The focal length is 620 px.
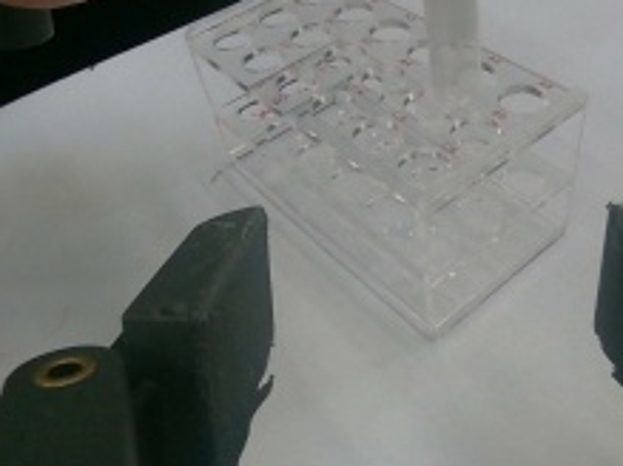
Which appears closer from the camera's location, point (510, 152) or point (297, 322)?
point (510, 152)

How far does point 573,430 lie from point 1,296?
9.88 inches

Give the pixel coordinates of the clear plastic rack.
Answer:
(402, 146)

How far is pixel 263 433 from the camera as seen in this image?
22.4cm

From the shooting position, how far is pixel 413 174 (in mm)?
199

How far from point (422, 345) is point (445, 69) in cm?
10.4

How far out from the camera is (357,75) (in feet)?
0.80

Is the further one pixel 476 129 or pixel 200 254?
pixel 476 129

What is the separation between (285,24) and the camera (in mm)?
278

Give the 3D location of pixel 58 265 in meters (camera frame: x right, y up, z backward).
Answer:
(-0.116, -0.016, -0.304)

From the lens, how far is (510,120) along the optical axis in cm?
20.5

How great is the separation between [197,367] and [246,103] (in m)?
0.24

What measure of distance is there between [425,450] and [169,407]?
0.499 feet

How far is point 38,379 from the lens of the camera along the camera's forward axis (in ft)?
0.23

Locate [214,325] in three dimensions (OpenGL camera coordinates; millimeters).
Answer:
(-12, -11, -78)

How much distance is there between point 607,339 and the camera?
0.10 metres

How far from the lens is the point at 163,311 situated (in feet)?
0.25
